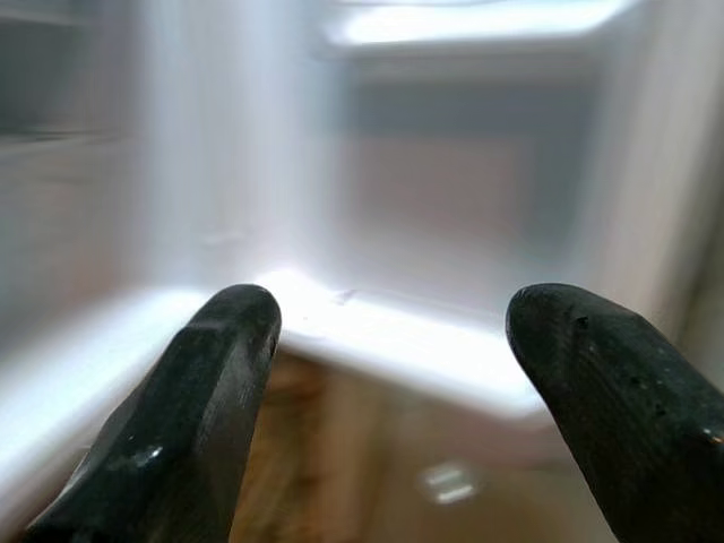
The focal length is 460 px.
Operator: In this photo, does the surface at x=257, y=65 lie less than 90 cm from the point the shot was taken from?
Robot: yes
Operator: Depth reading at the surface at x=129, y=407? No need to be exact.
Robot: 6 cm.
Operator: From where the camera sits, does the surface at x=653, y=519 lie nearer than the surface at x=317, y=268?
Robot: yes
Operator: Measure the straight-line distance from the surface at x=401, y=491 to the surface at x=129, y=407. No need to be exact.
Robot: Best guess: 92 cm.
